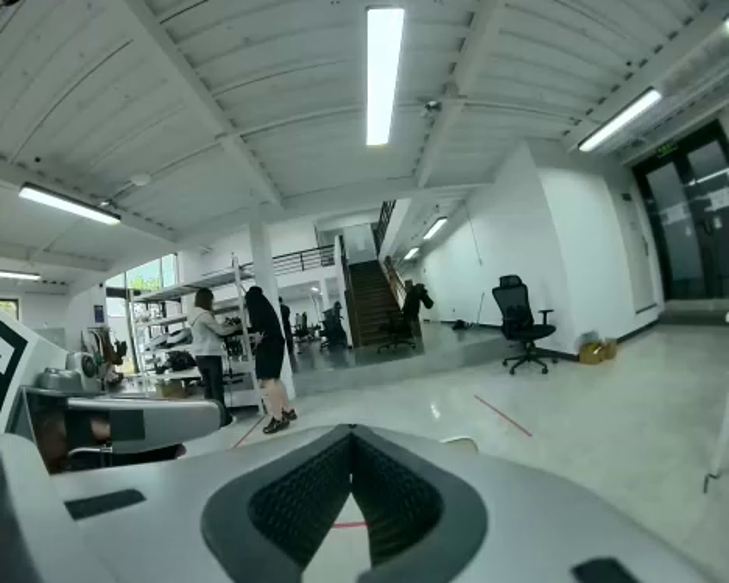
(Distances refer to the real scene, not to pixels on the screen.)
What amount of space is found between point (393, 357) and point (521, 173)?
3077mm

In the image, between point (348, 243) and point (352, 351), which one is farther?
point (348, 243)

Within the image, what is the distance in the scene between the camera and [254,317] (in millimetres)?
2149

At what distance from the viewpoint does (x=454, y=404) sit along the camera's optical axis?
198.3 cm

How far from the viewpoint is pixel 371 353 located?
13.065ft

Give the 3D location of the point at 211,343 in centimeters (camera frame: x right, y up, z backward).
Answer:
(-164.5, -53.8, -218.6)

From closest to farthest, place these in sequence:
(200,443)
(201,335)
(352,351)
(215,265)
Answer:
(200,443) → (201,335) → (352,351) → (215,265)

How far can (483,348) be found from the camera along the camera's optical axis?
3.057m

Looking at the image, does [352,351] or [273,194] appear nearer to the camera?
[273,194]

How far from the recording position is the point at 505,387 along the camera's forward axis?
6.810 feet

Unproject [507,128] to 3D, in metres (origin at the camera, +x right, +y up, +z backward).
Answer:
(1.658, 1.916, -2.254)

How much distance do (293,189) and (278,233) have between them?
8.588ft

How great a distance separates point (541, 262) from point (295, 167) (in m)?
3.238

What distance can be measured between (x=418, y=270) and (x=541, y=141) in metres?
3.617

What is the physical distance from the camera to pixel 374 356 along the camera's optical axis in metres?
3.634

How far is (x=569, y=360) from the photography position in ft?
7.325

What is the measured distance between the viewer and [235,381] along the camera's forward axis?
10.105 feet

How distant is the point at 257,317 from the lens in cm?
214.6

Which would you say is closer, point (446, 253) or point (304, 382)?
point (304, 382)

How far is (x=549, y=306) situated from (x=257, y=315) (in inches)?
134.79

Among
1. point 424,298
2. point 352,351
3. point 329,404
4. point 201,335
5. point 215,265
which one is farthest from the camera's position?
point 215,265

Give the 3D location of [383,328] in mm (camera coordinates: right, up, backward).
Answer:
(325, -602, -3831)

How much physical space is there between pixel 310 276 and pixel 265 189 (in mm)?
2832
